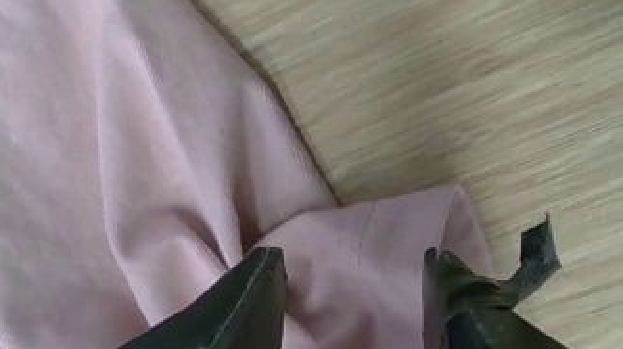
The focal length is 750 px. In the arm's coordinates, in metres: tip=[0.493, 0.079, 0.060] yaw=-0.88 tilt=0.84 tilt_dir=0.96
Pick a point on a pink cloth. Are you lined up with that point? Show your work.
Pink cloth: pixel (14, 154)
Going straight down, the gripper lands at: (379, 250)
Offset right in the image ≈ -0.099 m
Offset up in the image ≈ 0.020 m
Image right, in the arm's axes = (cos(yaw), sin(yaw)) = (cos(-0.88), sin(-0.88)) = (0.637, -0.771)
Image up, in the arm's axes = (-sin(yaw), cos(yaw)) = (0.771, 0.637)
Move = offset right × image right + offset up × image up = -0.099 × (0.637, -0.771) + 0.020 × (0.771, 0.637) = (-0.048, 0.089) m
Target = tip + move = (0.493, 0.079) + (-0.048, 0.089) = (0.445, 0.168) m
Distance to move = √((-0.048)² + 0.089²) = 0.101 m
Lined up (within 0.02 m)? 0.101 ≥ 0.02, so no
